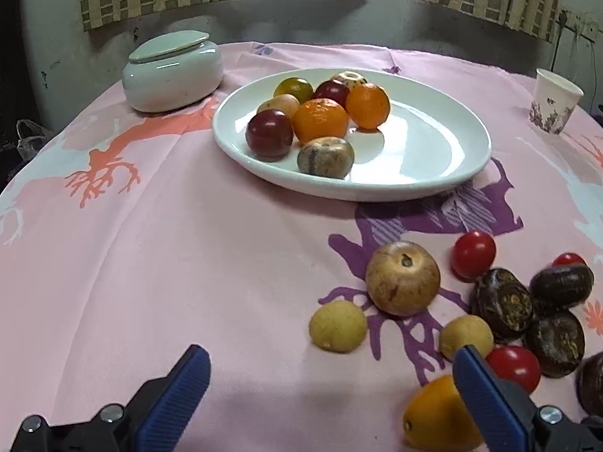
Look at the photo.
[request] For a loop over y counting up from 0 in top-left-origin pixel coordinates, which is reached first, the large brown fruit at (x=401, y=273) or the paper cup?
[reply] the paper cup
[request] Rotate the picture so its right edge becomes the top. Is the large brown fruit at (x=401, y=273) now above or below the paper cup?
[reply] below
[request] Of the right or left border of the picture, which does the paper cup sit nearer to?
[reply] right
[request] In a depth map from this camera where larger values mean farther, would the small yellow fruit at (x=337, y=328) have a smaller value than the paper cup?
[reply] yes
